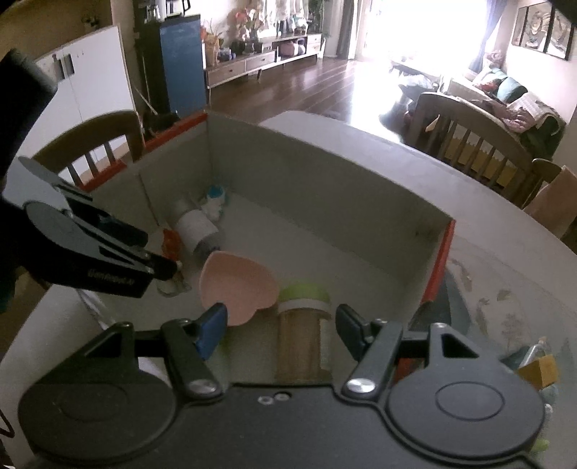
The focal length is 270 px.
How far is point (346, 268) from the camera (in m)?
0.27
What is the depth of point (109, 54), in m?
1.09
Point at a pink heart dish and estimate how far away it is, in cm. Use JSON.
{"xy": [237, 284], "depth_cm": 22.4}
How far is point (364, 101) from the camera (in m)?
2.46
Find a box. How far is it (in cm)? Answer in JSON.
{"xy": [324, 180], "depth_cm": 23.9}
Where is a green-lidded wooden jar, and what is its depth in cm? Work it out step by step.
Pixel: (305, 320)
Endpoints: (277, 333), (330, 333)
Size in pixels = 330 − 277 = 53 px
Real size ≈ 4.0 cm
Depth = focal length × real size / size in pixels = 270 × 4.0 / 53 = 20.4 cm
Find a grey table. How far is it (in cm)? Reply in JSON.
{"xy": [505, 252], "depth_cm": 29.8}
